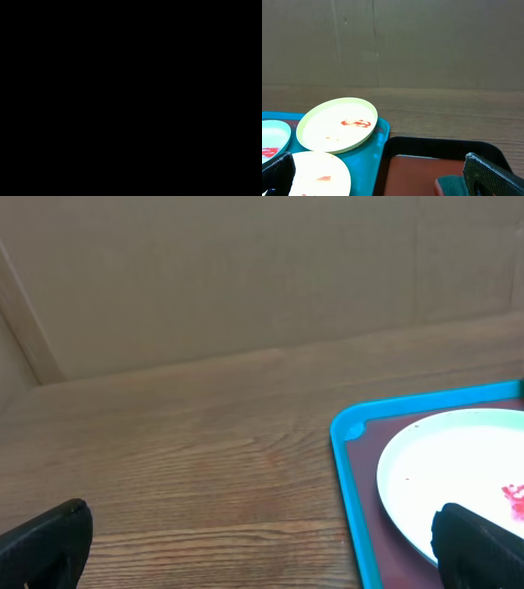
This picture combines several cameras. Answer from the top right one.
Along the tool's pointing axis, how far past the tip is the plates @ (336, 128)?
273 mm
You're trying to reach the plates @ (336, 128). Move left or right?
Left
